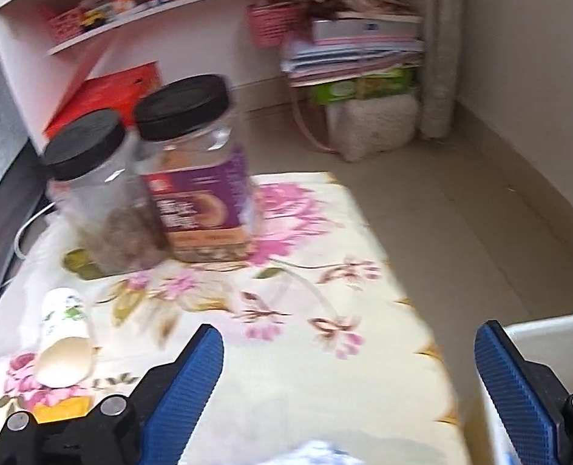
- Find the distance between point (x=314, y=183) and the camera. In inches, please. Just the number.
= 18.0
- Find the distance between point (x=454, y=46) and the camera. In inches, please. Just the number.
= 28.5
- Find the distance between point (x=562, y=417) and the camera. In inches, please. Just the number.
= 2.2
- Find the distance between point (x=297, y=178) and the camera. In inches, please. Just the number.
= 18.7
